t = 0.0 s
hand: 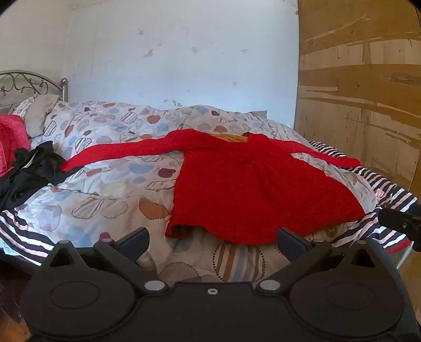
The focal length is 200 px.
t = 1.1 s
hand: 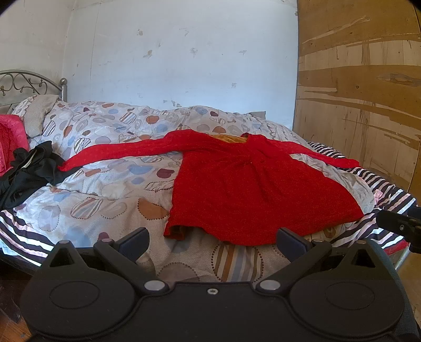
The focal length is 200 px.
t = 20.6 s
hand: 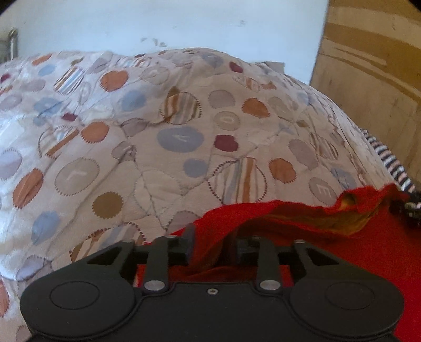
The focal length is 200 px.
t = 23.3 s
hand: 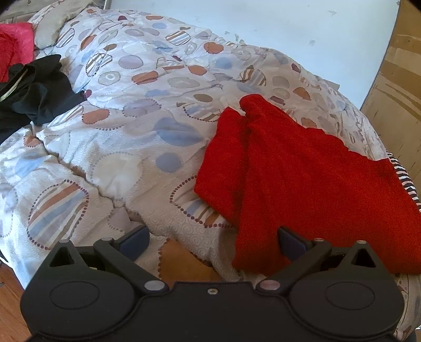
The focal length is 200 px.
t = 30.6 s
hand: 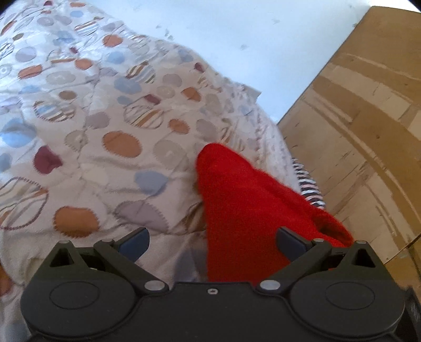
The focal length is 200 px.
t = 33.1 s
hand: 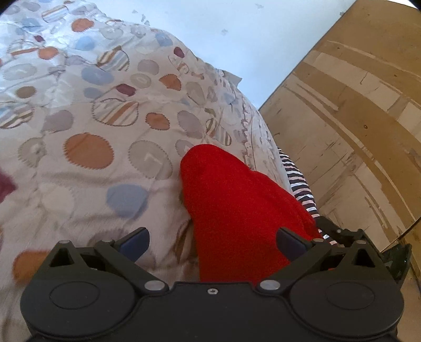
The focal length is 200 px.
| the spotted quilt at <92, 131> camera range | 21 cm |
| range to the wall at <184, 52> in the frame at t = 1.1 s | 143 cm |
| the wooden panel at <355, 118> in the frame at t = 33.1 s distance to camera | 77 cm |
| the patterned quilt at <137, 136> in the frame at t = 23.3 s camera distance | 22 cm |
